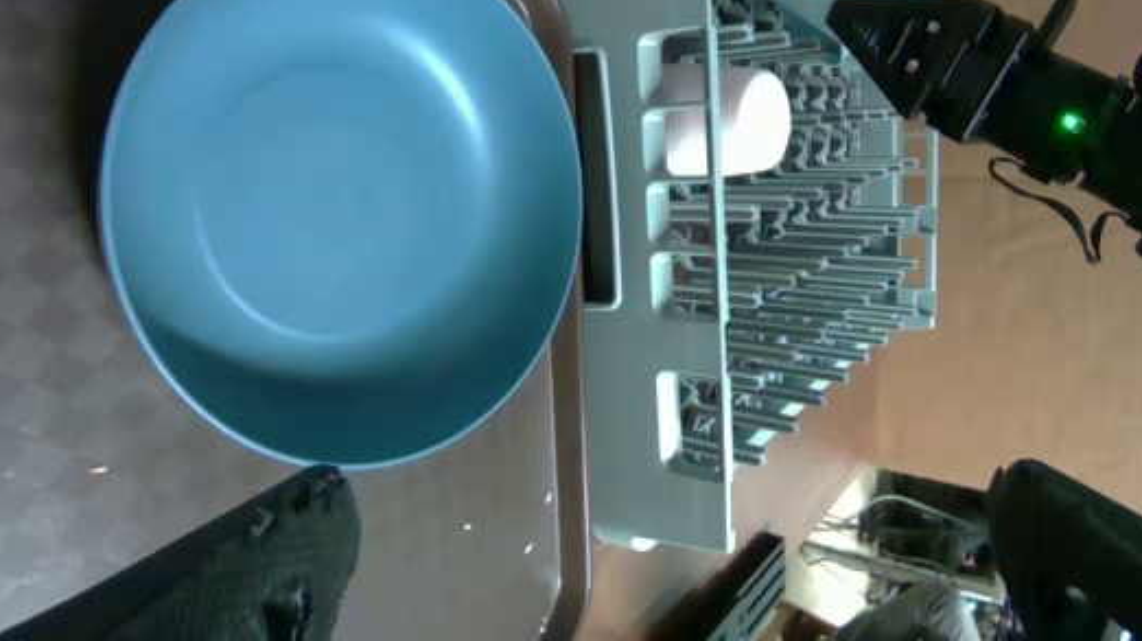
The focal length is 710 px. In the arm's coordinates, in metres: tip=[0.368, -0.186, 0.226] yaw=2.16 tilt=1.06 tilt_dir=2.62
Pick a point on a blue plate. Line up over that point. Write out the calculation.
Blue plate: at (340, 182)
Spot straight below the gripper: (32, 327)
Offset right in the picture ≈ 0.103 m
Offset up in the picture ≈ 0.048 m
Picture right, in the arm's axes = (cos(yaw), sin(yaw)) = (cos(2.16), sin(2.16)) = (-0.556, 0.831)
Picture up, in the arm's axes = (-sin(yaw), cos(yaw)) = (-0.831, -0.556)
Move = offset right * picture right + offset up * picture up = 0.103 * (-0.556, 0.831) + 0.048 * (-0.831, -0.556) = (-0.097, 0.059) m
New position = tip + move = (0.368, -0.186) + (-0.097, 0.059) = (0.271, -0.127) m
Length of the move = sqrt((-0.097)^2 + 0.059^2) = 0.114 m
Already lined up (within 0.02 m)? 0.114 >= 0.02, so no
